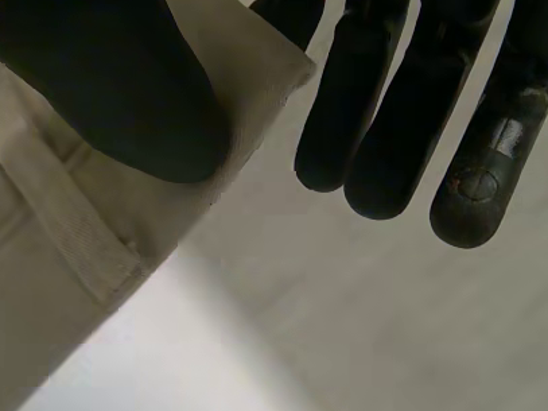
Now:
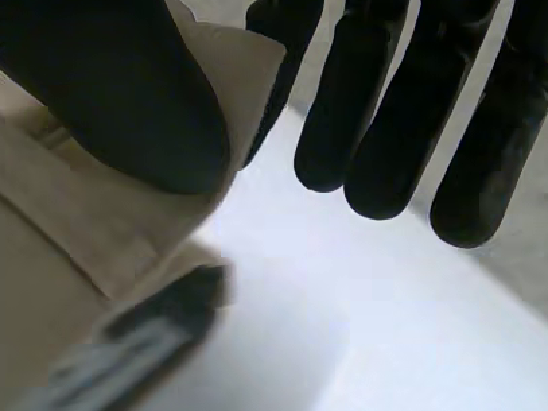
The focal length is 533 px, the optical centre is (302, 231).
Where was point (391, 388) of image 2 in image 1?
out of view
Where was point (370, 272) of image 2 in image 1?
out of view
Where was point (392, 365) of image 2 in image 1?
out of view
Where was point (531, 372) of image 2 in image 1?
out of view
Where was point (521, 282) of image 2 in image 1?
out of view
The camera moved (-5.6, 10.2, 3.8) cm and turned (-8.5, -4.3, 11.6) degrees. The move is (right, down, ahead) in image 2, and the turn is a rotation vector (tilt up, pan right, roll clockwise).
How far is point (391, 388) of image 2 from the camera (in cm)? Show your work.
Match in image 1: out of view, so can't triangulate
Depth by eye: about 30.6 cm
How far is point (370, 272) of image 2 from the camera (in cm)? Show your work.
Match in image 1: out of view, so can't triangulate
Depth by eye: about 41.1 cm
